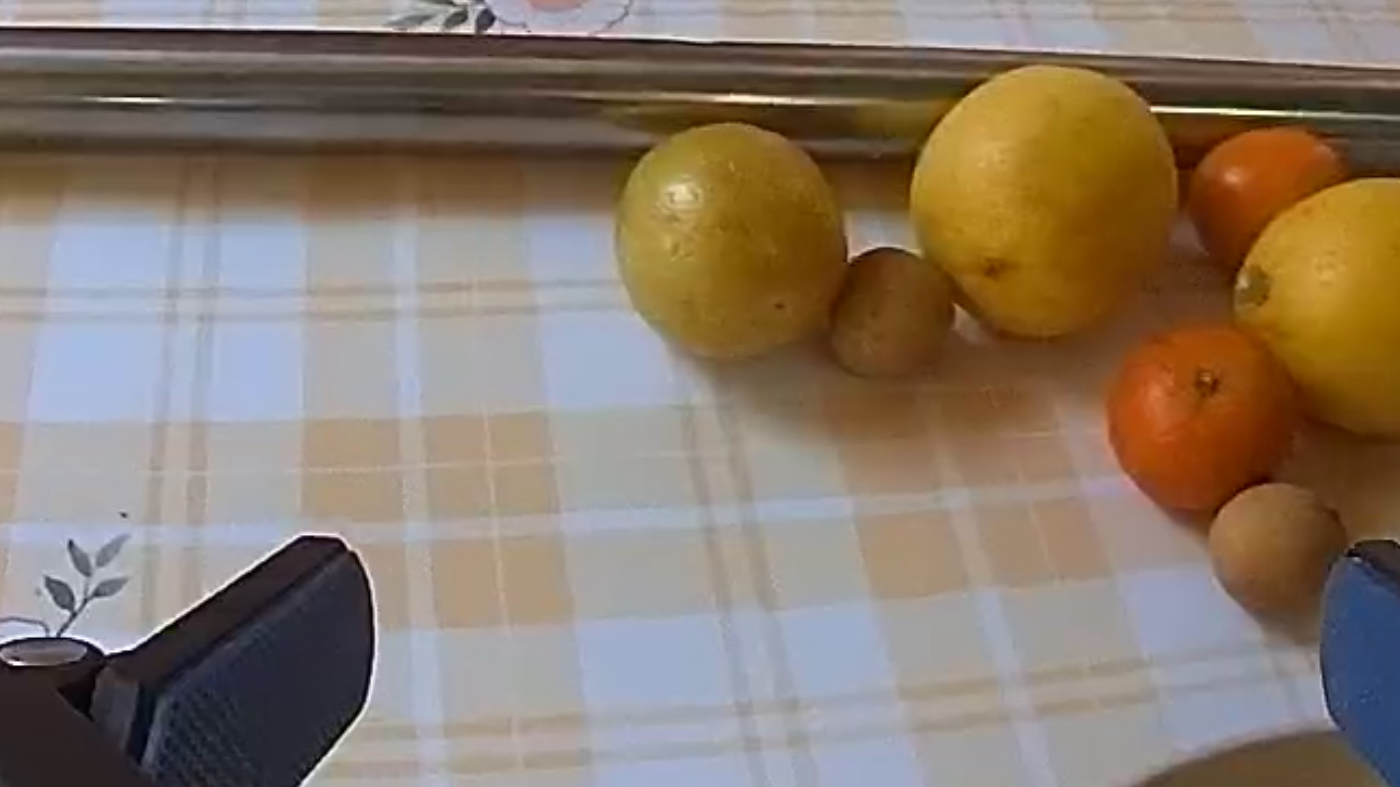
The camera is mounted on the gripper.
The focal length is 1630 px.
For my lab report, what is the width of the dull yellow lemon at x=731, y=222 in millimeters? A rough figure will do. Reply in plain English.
The dull yellow lemon at x=731, y=222 measures 45 millimetres across.
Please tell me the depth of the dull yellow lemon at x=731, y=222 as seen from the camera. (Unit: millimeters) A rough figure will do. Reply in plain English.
In camera coordinates, the dull yellow lemon at x=731, y=222 has a depth of 309 millimetres.
